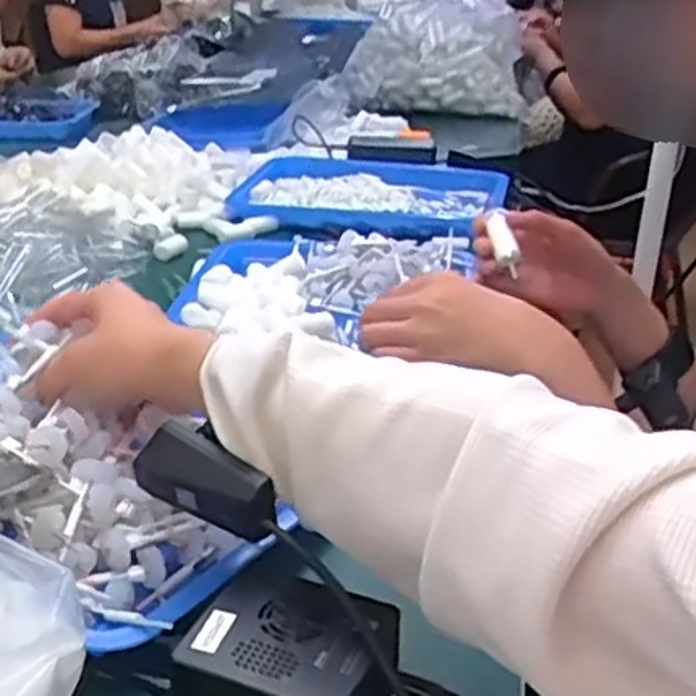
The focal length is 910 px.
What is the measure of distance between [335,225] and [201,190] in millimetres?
197

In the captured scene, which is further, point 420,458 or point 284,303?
point 284,303

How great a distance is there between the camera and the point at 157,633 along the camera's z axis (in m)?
0.394

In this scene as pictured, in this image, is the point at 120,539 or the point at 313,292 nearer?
the point at 120,539

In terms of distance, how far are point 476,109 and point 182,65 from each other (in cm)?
58.6

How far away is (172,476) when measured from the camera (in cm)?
40.8

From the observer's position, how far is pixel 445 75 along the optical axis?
185.3 centimetres

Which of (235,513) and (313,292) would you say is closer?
(235,513)

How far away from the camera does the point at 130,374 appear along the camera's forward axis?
0.477 m

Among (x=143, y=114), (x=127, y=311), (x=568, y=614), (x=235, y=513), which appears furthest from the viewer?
(x=143, y=114)

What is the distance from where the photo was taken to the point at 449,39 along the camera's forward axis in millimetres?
1882

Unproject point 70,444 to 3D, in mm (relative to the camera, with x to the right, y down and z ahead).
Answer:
(-151, 52, 481)

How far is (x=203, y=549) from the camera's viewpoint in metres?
0.477

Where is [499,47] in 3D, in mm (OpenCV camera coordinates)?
(323, -646, 2098)

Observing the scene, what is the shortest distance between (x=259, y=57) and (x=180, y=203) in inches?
32.32

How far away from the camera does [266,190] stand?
1.176 meters

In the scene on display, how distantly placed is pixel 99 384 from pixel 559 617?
29.9 centimetres

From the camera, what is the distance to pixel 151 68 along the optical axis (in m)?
1.812

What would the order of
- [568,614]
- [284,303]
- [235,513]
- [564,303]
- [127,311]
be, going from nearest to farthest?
[568,614], [235,513], [127,311], [284,303], [564,303]

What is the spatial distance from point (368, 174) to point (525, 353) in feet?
2.361

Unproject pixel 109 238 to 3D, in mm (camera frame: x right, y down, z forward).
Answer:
(-247, -112, 936)

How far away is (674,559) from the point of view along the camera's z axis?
0.244 m

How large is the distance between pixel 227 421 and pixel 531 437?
0.161 meters
